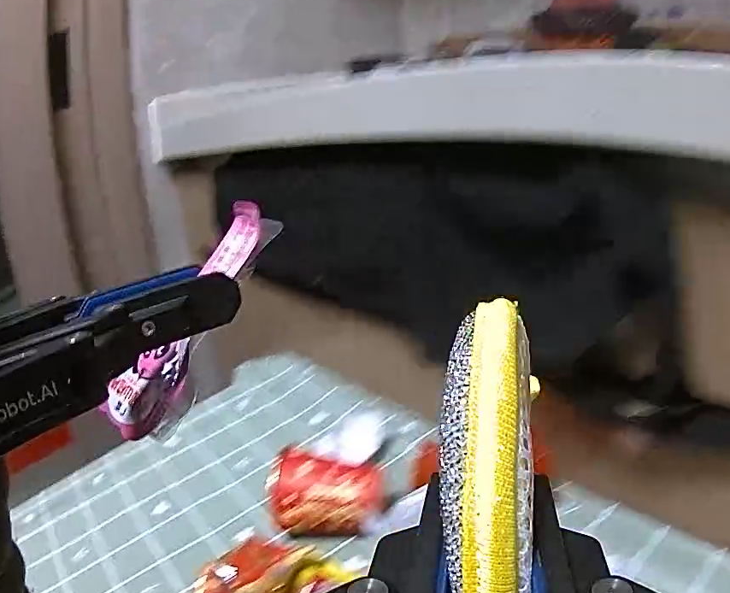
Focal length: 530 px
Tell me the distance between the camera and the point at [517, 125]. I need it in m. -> ~0.317 m
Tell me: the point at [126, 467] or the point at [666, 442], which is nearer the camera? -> The point at [666, 442]
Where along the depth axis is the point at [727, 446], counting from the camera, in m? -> ~0.272 m
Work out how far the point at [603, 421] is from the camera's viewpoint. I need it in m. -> ~0.330 m
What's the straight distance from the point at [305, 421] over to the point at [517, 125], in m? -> ~0.382 m
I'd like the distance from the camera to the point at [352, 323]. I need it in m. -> ~0.580 m
